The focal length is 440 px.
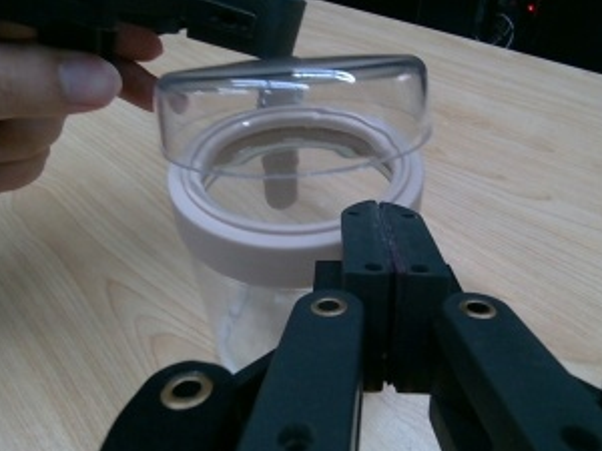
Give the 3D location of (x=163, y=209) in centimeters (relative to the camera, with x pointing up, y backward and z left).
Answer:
(1.0, -27.3, 8.2)

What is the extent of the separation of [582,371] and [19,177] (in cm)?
24.2

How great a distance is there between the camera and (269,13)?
6.07 inches

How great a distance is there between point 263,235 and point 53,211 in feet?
0.752

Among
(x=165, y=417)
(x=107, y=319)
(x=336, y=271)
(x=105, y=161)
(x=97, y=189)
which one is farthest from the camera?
(x=105, y=161)

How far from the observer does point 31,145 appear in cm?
16.9

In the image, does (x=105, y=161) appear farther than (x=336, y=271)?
Yes

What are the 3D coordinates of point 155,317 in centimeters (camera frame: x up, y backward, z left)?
(-4.3, -21.1, 6.7)

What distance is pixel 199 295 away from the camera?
22.0 cm

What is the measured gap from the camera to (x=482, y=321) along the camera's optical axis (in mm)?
67

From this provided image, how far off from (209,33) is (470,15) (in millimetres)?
1498

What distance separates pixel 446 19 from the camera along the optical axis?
1364mm

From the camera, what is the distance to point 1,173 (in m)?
0.173

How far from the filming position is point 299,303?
74 millimetres

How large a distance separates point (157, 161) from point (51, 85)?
0.178 m

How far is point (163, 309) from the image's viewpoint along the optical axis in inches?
8.42

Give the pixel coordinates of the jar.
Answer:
[291,199]

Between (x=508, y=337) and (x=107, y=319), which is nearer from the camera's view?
(x=508, y=337)
